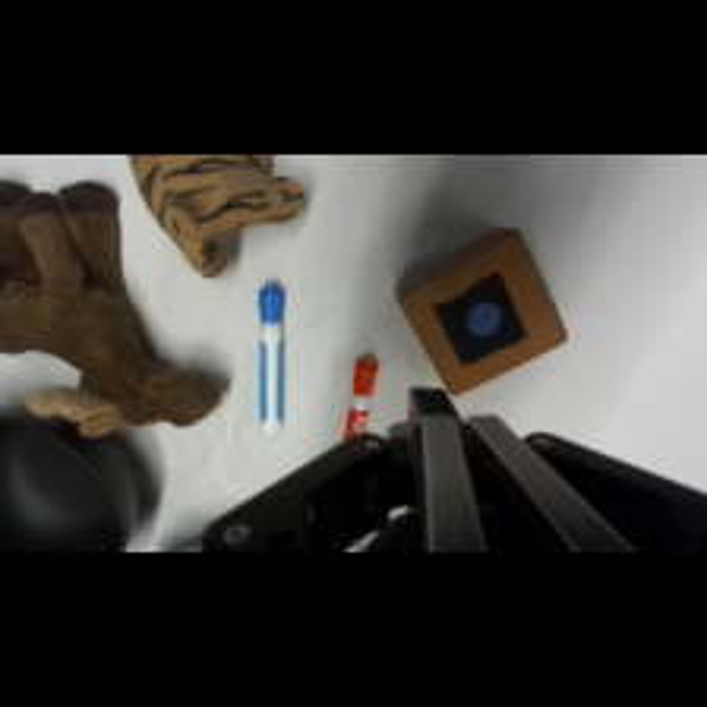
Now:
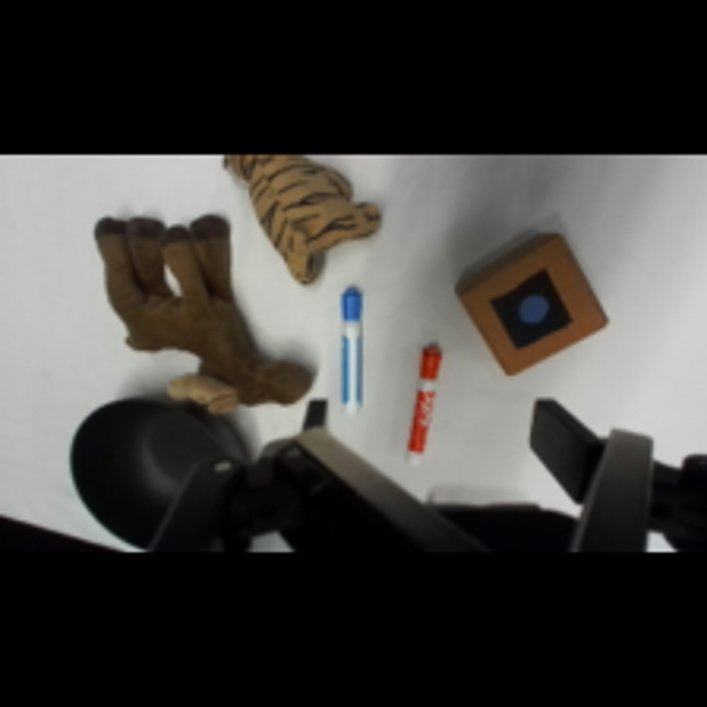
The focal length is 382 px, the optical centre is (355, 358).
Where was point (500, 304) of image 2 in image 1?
[445, 311]
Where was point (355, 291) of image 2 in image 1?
[275, 288]
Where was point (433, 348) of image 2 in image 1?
[369, 359]
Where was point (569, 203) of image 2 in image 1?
[529, 195]
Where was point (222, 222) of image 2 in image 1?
[106, 192]
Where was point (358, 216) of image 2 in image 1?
[272, 193]
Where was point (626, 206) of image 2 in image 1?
[592, 203]
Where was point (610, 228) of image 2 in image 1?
[574, 228]
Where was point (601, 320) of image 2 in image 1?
[560, 335]
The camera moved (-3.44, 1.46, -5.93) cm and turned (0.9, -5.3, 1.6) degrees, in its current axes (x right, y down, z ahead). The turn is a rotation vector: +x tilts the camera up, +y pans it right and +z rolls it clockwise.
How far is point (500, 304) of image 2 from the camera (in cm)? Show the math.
Same point in image 1: (445, 311)
Lens distortion: small
With the camera's turn undone = (445, 311) rotated by (-0.9, 5.3, -1.6) degrees = (482, 313)
Disparity in x = 482 − 500 = -18 px
Pixels from centre = 482 − 355 = 127 px
Depth = (focal length × move right − pixels from centre × move ahead) ÷ disparity = (382 × (-3.44) − 127 × (-5.93)) ÷ (-18) = (-1314.08 − (-753.11)) ÷ (-18) = -560.97 ÷ (-18) = 31.2 cm
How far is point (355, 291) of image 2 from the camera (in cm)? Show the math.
Same point in image 1: (275, 288)
Lens distortion: small
With the camera's turn undone = (275, 288) rotated by (-0.9, 5.3, -1.6) degrees = (310, 297)
Disparity in x = 310 − 355 = -45 px
Pixels from centre = 310 − 355 = -45 px
Depth = (focal length × move right − pixels from centre × move ahead) ÷ disparity = (382 × (-3.44) − (-45) × (-5.93)) ÷ (-45) = (-1314.08 − 266.85) ÷ (-45) = -1580.93 ÷ (-45) = 35.1 cm
